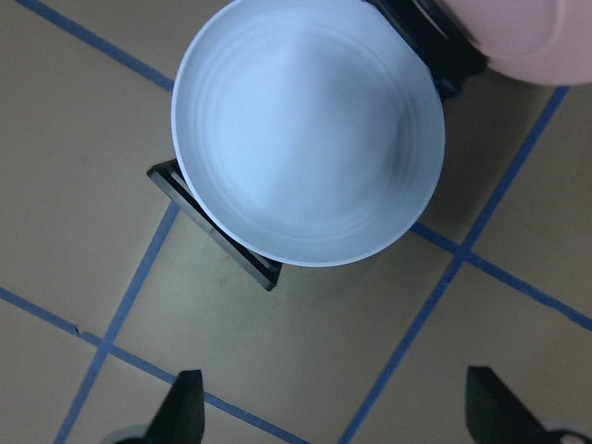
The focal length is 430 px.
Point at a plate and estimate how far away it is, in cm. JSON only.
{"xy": [307, 119], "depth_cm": 33.1}
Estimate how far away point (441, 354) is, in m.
0.368
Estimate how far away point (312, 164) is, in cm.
33.8
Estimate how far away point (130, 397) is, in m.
0.380
